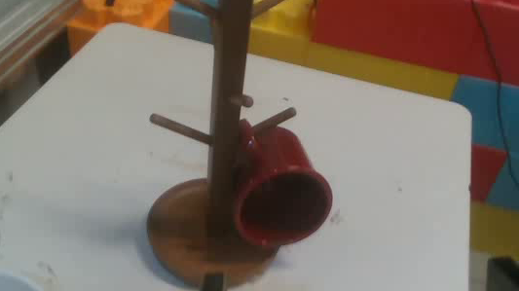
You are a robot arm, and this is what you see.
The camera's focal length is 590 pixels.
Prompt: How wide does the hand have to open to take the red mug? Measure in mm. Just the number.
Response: 90

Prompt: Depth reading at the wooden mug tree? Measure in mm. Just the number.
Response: 623

